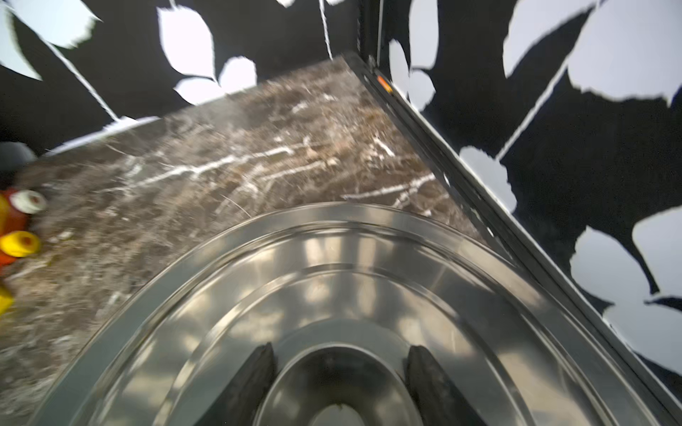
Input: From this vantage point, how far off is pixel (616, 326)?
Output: around 24.7 centimetres
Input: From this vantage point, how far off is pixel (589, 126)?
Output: around 21.9 centimetres
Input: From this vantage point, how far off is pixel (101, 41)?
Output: around 32.7 centimetres
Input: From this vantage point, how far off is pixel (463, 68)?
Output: around 32.2 centimetres
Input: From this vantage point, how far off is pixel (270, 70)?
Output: around 43.8 centimetres
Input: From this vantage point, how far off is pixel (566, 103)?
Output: around 22.9 centimetres
